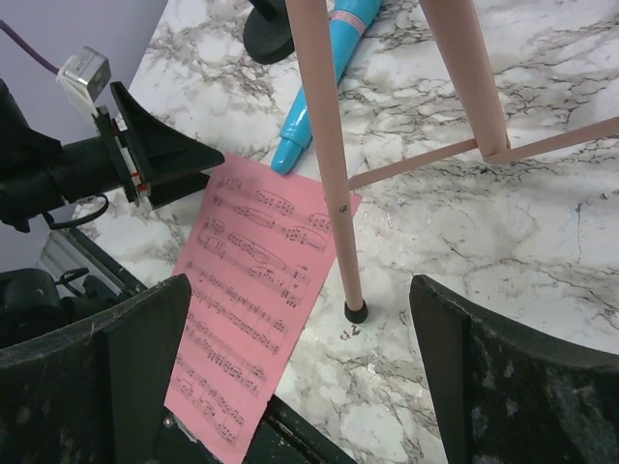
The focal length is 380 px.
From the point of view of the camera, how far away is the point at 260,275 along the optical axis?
0.407m

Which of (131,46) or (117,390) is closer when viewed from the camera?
(117,390)

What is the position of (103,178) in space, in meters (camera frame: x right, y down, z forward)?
(-0.207, -0.056, 0.374)

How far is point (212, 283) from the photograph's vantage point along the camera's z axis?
443 millimetres

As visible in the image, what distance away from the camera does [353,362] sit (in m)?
0.328

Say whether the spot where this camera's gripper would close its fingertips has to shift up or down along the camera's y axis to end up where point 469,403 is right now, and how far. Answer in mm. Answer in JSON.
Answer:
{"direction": "down", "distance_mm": 23}

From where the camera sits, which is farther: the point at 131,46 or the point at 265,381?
the point at 131,46

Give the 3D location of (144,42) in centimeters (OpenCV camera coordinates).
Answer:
(-31.6, -36.3, 70.5)

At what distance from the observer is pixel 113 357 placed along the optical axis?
0.309 ft

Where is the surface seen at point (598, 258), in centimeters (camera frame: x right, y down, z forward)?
(19.3, 1.6, 25.2)

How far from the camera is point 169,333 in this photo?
0.130m

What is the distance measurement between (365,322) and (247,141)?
0.268 metres

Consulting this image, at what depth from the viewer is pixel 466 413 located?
96 mm

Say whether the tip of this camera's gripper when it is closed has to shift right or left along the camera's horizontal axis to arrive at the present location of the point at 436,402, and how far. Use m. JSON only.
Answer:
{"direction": "right", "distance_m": 0.045}

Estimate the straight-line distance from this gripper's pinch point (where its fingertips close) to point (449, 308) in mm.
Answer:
61

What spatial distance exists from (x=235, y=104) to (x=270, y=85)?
5.9 cm

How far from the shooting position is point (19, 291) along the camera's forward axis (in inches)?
16.47

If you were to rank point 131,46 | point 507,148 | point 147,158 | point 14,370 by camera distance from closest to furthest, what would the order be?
point 14,370 → point 507,148 → point 147,158 → point 131,46

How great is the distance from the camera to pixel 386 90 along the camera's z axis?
37.7 centimetres

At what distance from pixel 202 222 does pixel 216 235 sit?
3.3 cm

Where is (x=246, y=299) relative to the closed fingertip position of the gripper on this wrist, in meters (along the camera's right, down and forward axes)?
(-0.066, 0.050, 0.261)

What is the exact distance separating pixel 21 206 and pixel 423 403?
15.48 inches

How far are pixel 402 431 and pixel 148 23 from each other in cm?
78.1

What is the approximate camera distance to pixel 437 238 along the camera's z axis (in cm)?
31.5

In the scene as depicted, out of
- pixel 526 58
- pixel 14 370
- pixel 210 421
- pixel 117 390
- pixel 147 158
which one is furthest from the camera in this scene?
pixel 210 421

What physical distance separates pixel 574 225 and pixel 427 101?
0.540 feet

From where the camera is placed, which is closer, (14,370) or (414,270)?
(14,370)
